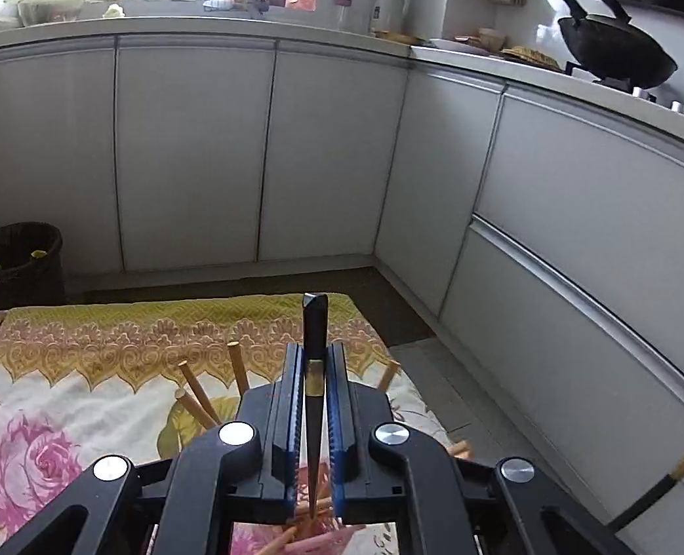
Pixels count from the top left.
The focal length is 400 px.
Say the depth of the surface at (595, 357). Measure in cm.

65.1

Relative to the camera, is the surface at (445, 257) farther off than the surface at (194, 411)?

yes

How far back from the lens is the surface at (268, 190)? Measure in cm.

110.2

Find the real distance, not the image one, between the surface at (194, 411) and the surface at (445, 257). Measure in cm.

91.1

